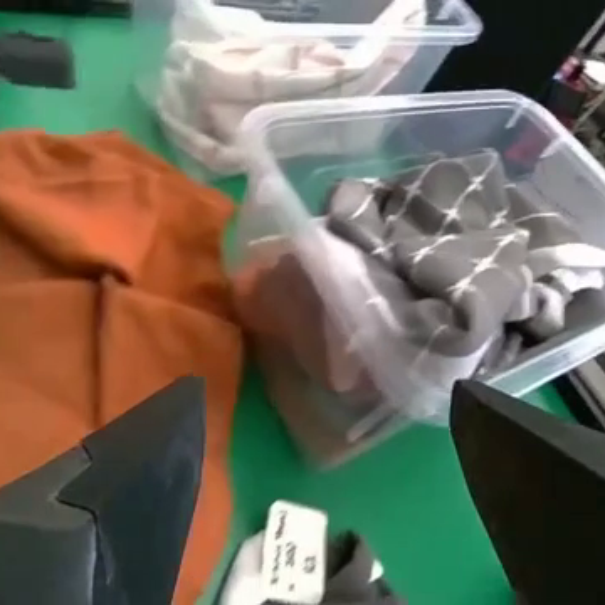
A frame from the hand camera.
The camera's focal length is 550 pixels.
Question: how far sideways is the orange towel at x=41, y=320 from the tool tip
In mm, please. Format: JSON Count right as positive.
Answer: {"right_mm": -155}

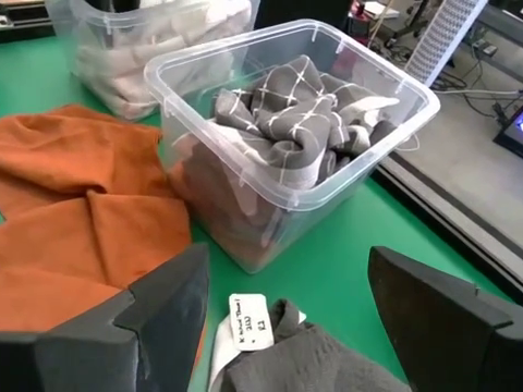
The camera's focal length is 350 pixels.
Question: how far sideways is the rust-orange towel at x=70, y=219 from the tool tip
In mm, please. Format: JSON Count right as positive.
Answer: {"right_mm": -189}

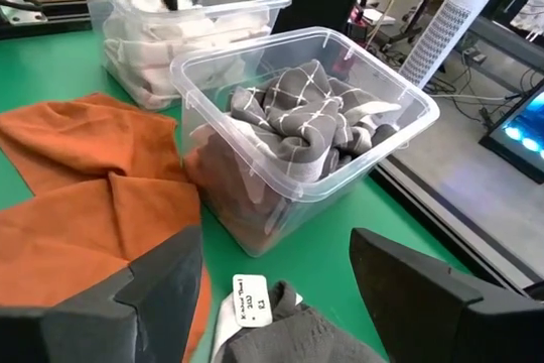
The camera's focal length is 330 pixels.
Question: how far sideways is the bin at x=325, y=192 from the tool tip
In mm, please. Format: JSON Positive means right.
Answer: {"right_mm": 46}

